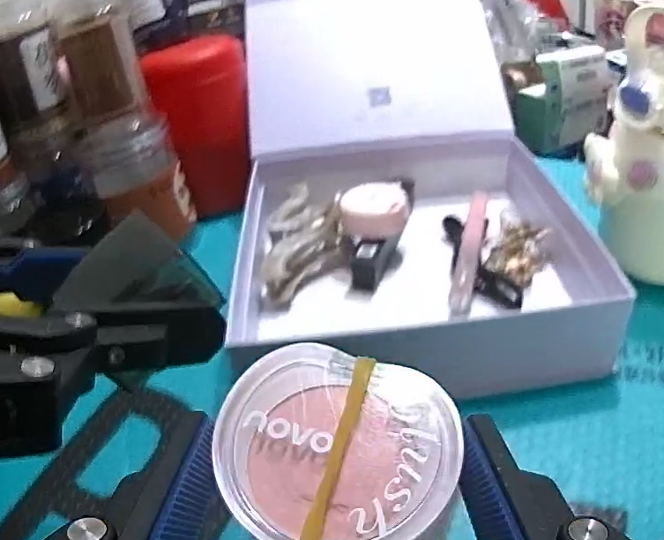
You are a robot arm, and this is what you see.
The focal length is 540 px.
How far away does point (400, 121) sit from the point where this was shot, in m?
0.440 m
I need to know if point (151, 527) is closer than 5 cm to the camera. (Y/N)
N
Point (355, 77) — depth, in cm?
45.1 cm
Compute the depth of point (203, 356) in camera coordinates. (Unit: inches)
6.1 in
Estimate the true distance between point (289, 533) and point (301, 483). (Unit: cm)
1.1 cm
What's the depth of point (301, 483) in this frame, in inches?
4.2 in
